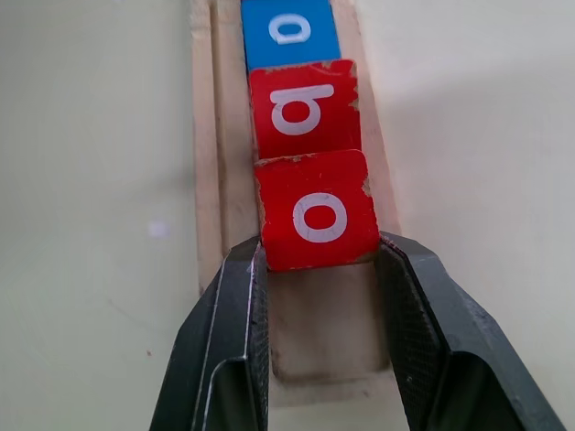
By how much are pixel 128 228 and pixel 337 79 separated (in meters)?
0.080

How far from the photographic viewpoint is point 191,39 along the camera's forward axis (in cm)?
12.7

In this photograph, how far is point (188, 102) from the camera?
12.3 centimetres

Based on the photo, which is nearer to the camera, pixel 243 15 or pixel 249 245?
pixel 249 245

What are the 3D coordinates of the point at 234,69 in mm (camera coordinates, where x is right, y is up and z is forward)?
(-18, 50, 122)

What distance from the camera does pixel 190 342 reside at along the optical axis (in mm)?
62

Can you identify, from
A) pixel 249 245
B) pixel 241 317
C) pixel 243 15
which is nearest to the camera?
pixel 241 317

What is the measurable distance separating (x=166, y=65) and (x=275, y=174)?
0.219 feet

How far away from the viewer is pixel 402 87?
0.413 ft

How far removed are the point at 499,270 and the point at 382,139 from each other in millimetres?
55

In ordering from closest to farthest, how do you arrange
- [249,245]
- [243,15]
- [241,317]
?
1. [241,317]
2. [249,245]
3. [243,15]

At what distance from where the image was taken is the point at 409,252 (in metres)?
0.080

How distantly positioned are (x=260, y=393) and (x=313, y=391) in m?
0.036

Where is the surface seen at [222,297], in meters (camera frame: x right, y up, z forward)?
(-0.012, -0.016, 0.069)

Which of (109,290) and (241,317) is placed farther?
(109,290)

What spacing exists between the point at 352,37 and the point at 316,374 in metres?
0.114

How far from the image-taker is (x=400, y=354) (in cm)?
7.8

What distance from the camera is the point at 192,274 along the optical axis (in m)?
0.108

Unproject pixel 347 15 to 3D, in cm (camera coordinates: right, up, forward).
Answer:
(2.2, 7.4, 13.1)

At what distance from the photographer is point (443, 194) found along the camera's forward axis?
0.117 m

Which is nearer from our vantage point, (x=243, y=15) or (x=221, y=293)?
(x=221, y=293)

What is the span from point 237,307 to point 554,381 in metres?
0.097

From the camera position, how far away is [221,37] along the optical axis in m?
0.126
